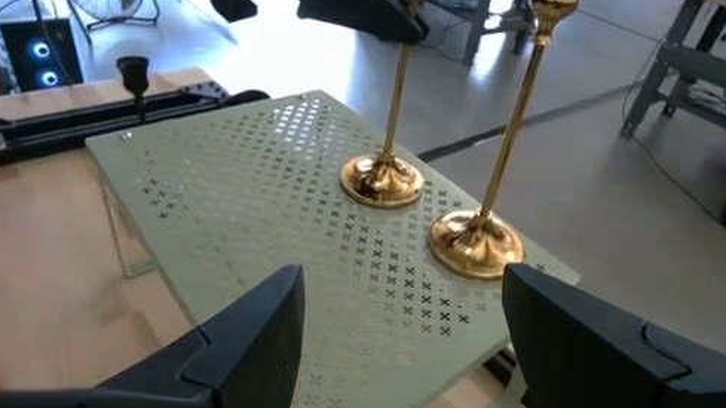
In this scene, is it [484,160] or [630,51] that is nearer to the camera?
[484,160]

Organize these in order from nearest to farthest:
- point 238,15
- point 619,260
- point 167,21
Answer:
point 238,15, point 619,260, point 167,21

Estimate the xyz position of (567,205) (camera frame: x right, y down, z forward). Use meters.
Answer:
(0.913, 0.007, 2.140)

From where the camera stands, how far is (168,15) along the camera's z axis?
11.224 ft

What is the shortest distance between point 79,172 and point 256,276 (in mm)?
417

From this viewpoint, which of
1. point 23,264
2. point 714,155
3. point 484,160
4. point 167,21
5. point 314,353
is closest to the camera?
point 314,353

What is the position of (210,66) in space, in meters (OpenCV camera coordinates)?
(-0.895, -0.808, 2.845)

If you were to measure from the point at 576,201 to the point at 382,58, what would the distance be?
1659mm

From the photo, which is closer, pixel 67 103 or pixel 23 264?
pixel 23 264

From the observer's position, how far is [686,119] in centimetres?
299.0

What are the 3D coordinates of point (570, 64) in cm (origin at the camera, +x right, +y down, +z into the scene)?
(152.8, -102.5, 352.9)

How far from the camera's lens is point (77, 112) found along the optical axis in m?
0.673

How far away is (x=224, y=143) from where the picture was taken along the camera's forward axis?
40.6 centimetres

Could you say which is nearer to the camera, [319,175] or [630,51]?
[319,175]

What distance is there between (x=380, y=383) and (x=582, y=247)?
1.895 meters

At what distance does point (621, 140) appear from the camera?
2.685 meters

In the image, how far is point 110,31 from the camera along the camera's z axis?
3078mm

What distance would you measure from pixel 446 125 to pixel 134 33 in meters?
2.083

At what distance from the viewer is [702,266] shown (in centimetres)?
190.7

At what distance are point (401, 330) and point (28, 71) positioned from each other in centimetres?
219.3

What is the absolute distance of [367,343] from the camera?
0.879 feet

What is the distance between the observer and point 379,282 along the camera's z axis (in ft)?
0.999

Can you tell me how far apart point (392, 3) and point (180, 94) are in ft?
1.754
